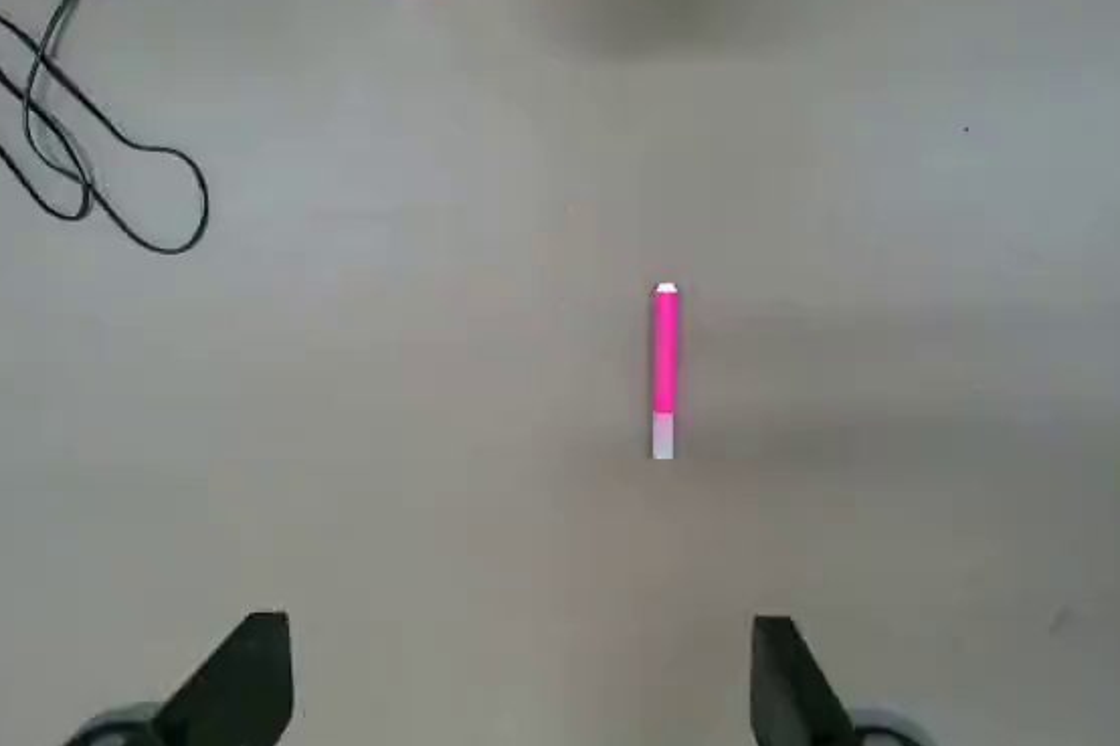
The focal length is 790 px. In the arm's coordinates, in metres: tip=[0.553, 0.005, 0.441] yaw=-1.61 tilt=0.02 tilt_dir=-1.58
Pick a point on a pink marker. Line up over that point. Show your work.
Pink marker: at (666, 296)
Spot straight below the gripper: (556, 366)
Error right in the picture ≈ 0.081 m
Error up in the picture ≈ 0.053 m
Picture right, in the arm's axes = (cos(yaw), sin(yaw)) = (cos(-1.61), sin(-1.61)) = (-0.039, -0.999)
Picture up, in the arm's axes = (-sin(yaw), cos(yaw)) = (0.999, -0.039)
Move = error right × picture right + error up × picture up = 0.081 × (-0.039, -0.999) + 0.053 × (0.999, -0.039) = (0.050, -0.083) m
Goal = tip + move = (0.553, 0.005) + (0.050, -0.083) = (0.603, -0.078) m
Distance to move = √(0.050² + (-0.083)²) = 0.097 m
Lined up already (within 0.02 m)? 0.097 ≥ 0.02, so no
